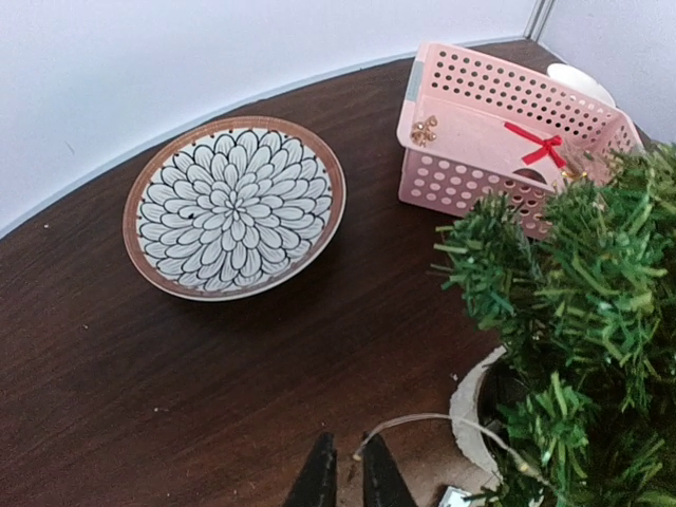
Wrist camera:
### If the photo were rotated 360 degrees, which side would the basket at x=475, y=180 end up on, right or left?
right

### If one arm comes in from the left edge of the photo and another from the right, which arm is farther from the plate at x=235, y=207, left or right?
right

### From which side should air be blown at the basket at x=475, y=180 to move it away from the photo's middle, left or right?
left

